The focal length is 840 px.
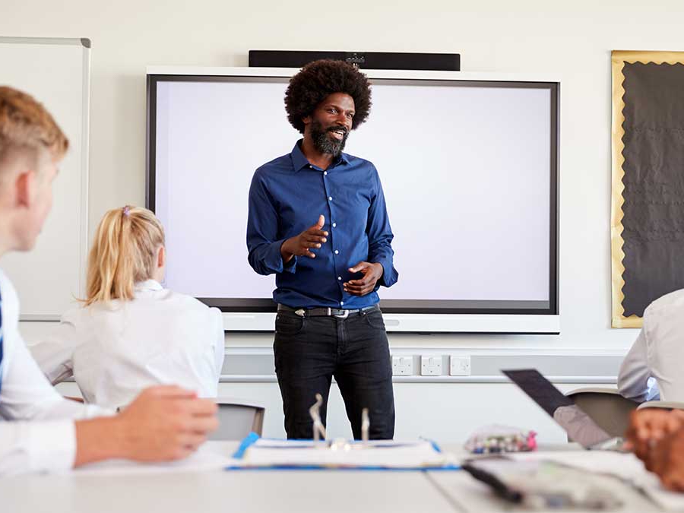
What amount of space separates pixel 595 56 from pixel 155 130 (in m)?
2.01

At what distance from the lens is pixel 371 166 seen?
310 cm

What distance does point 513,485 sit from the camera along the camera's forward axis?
1040mm

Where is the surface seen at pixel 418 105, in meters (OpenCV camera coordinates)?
(0.34, -0.68, 3.78)

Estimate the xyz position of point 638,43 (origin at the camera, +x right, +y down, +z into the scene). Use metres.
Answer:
(1.37, -0.98, 3.85)

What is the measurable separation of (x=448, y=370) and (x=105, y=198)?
1.69 metres

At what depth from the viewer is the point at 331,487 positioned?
1163 millimetres

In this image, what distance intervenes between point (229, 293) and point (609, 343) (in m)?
1.74

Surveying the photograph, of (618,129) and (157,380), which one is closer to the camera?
(157,380)

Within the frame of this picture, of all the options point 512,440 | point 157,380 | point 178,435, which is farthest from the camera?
point 157,380

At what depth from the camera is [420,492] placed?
114cm

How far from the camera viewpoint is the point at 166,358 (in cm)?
217

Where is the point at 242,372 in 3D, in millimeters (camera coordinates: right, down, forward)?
(-435, 504, 3701)

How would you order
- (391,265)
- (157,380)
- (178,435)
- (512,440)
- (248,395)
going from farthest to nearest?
(248,395) → (391,265) → (157,380) → (512,440) → (178,435)

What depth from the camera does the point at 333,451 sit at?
140 cm

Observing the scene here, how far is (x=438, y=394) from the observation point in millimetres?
3746

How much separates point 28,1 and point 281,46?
1130 mm

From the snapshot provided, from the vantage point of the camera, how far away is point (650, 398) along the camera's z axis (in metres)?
2.44

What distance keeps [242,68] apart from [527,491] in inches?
118

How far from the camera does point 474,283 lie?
3.78 metres

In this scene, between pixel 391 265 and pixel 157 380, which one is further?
pixel 391 265

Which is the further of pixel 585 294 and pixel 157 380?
pixel 585 294

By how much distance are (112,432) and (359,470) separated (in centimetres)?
37
